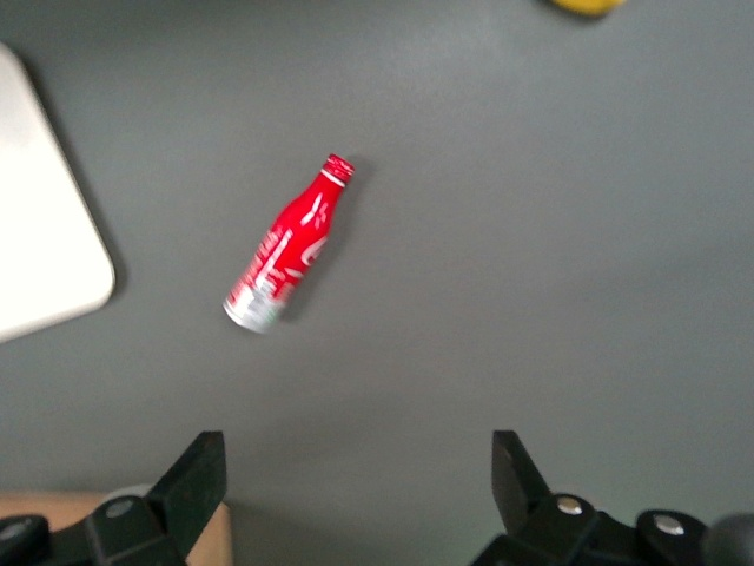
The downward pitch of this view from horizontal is 78°.
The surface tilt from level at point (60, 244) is 2°.
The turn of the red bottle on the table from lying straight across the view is 55°.
